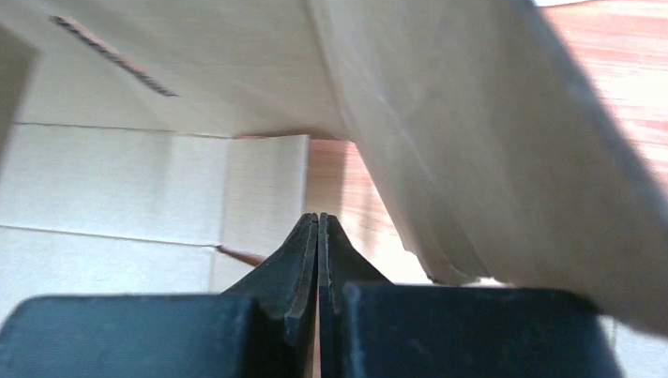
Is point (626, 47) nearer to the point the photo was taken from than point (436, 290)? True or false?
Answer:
False
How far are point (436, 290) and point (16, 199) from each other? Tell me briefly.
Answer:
About 26 cm apart.
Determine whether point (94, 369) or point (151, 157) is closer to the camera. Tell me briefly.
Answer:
Point (94, 369) is in front.
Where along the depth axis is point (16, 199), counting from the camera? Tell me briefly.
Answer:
22 cm or so.
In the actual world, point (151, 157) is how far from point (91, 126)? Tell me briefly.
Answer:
About 4 cm apart.
